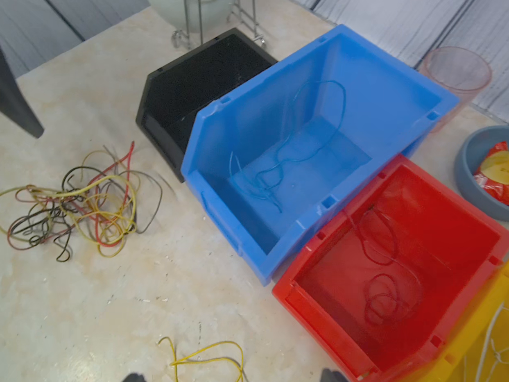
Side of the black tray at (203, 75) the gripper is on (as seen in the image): right
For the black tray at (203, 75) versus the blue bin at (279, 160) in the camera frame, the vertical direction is up.
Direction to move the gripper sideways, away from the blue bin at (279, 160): left.
